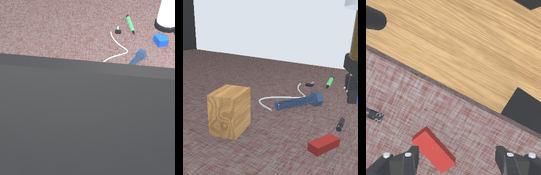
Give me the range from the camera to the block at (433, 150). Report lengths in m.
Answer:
0.225
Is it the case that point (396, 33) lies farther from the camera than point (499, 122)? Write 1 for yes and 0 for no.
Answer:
1
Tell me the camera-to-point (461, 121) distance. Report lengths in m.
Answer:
0.233
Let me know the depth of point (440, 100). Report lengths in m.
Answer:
0.227
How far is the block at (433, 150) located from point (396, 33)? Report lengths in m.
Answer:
0.891
